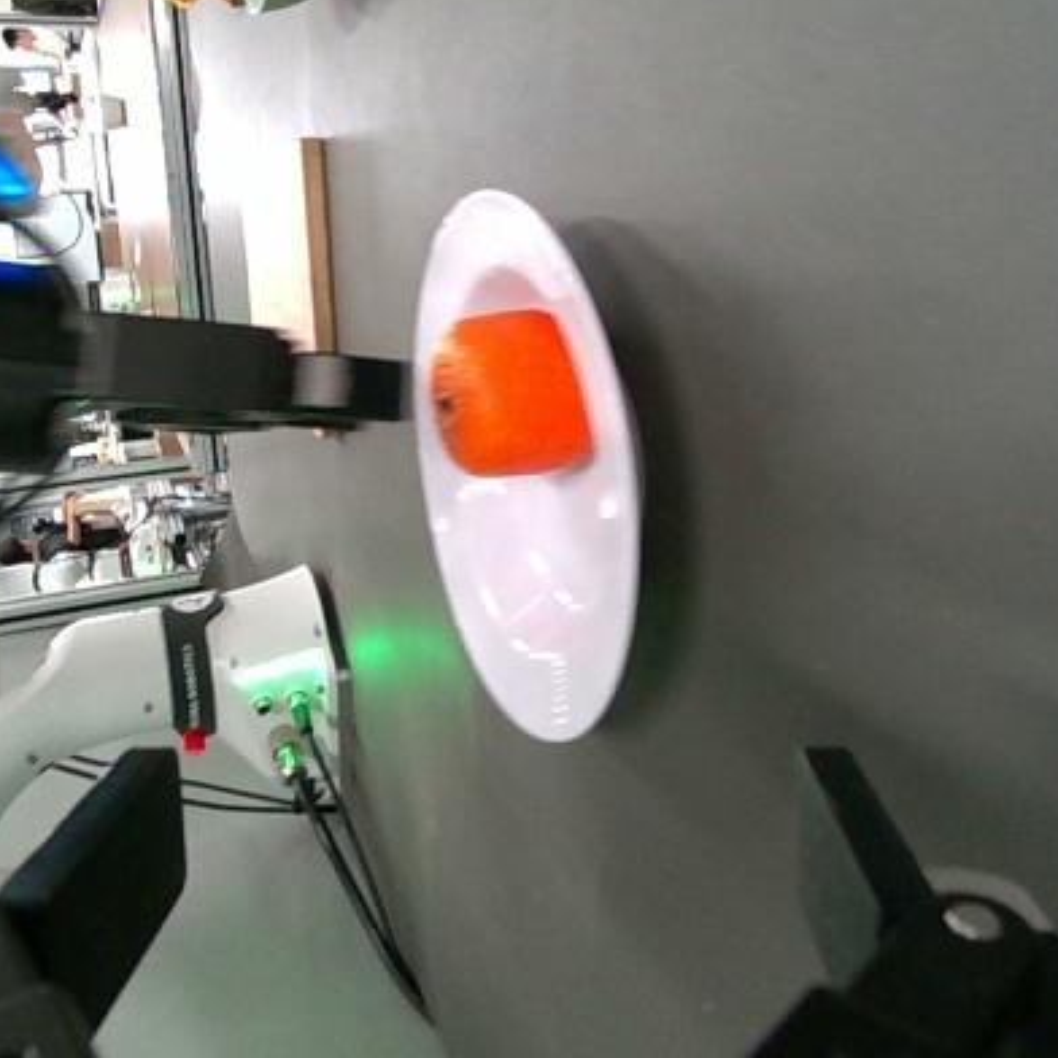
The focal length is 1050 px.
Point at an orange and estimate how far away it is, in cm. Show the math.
Position in the image: (514, 392)
Edge pixels: (494, 314), (523, 474)
Size in pixels = √((523 - 494)² + (474 - 314)²) = 163 px
Actual size ≈ 6.0 cm
Distance = focal length × actual size / size in pixels = 1050 × 6.0 / 163 = 38.7 cm
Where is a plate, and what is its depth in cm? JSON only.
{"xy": [543, 573], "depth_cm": 44.1}
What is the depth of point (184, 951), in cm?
84.4
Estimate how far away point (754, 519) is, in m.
0.322
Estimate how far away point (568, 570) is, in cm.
42.3
